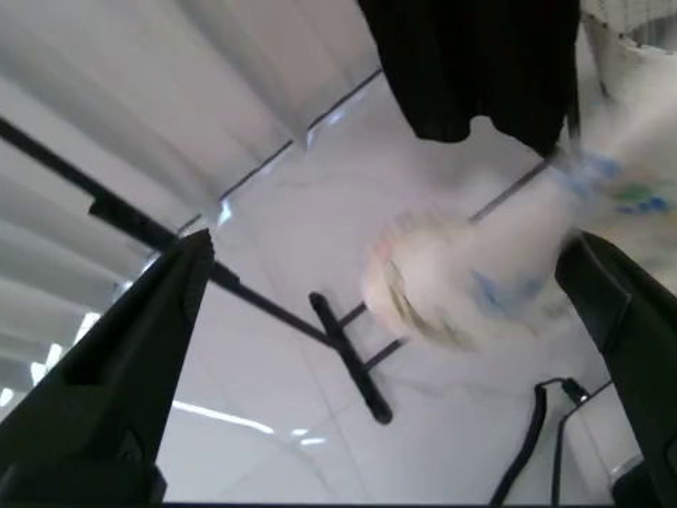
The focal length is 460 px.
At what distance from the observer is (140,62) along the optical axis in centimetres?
120.6

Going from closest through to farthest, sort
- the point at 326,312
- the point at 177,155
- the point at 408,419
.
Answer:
the point at 408,419
the point at 326,312
the point at 177,155

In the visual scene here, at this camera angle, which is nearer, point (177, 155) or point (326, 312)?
point (326, 312)

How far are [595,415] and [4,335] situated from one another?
5.600 feet

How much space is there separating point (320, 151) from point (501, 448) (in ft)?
3.433

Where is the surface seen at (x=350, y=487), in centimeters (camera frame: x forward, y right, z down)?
(101.9, 2.8, 52.7)

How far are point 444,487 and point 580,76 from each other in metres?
0.854

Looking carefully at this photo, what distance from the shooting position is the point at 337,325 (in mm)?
1209

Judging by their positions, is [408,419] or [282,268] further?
[282,268]

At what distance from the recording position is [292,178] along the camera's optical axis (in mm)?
1549

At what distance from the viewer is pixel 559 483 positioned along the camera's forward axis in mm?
673

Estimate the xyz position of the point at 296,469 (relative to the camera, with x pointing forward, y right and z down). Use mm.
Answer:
(1092, -99, 518)

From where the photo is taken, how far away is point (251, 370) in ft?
4.194

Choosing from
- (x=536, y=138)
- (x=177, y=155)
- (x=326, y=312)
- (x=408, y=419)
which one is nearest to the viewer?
(x=536, y=138)

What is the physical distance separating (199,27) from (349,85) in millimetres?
547

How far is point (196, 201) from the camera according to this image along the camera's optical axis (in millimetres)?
1525

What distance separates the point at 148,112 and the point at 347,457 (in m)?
1.076

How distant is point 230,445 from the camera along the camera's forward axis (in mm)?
1201

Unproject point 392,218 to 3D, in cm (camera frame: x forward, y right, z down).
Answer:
(129.9, 15.5, -10.2)

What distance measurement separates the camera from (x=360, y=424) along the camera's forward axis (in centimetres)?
107.5

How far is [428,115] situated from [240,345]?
848mm

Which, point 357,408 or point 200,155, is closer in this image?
point 357,408

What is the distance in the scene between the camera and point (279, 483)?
1.093 meters
